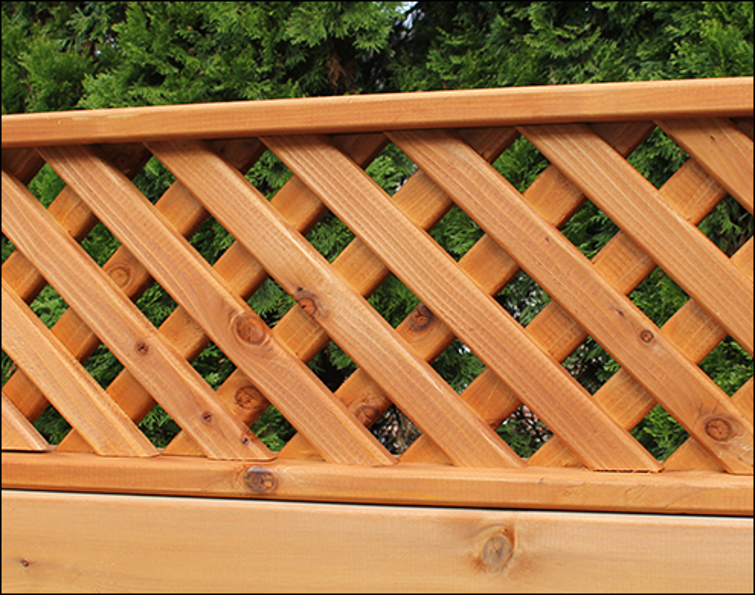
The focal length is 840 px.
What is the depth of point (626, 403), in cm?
69.3
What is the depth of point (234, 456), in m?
0.73
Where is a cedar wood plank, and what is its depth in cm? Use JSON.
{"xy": [458, 302], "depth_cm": 69.3}
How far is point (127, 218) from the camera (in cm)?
74.8
